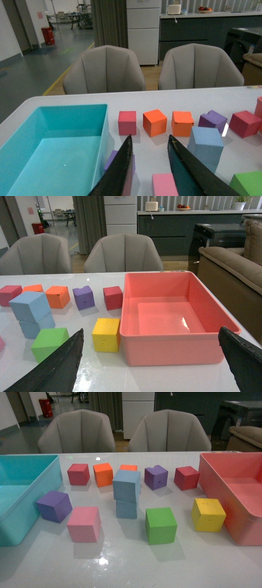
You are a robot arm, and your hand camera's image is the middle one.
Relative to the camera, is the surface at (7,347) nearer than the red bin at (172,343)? No.
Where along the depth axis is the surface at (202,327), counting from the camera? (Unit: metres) Roughly 0.485 m.
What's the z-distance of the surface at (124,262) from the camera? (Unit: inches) Roughly 43.2 in.
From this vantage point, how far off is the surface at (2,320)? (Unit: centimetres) Roughly 54.3 cm.
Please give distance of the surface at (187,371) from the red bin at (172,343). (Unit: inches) Roughly 3.6 in.
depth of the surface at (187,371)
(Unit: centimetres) Roughly 36.4 cm.
